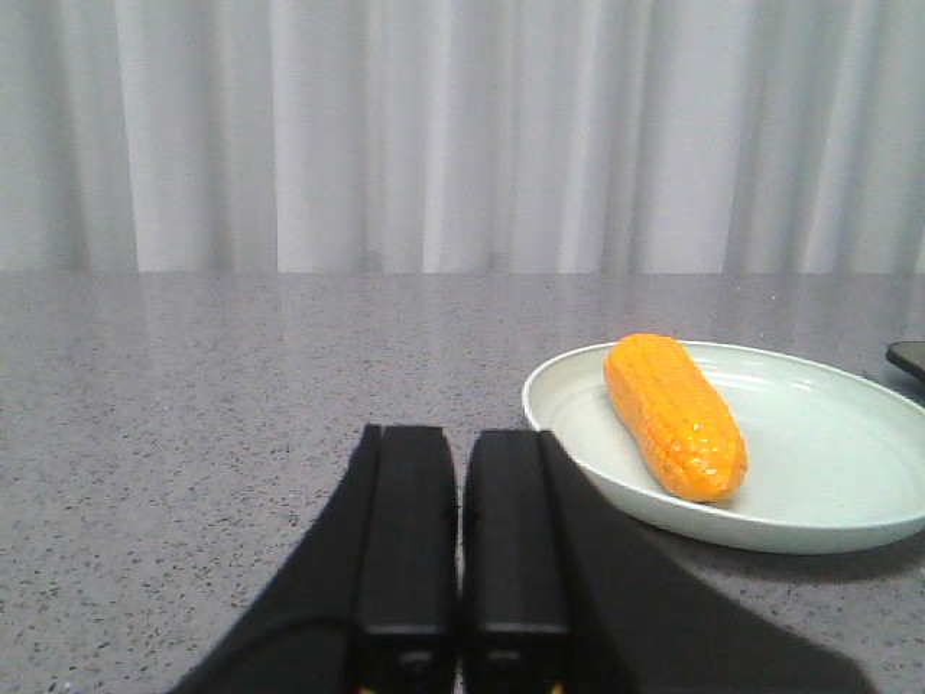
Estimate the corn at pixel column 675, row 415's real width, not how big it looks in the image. Around 4.3 centimetres, I'd say.
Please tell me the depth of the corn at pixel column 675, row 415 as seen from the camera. 31.9 centimetres from the camera.
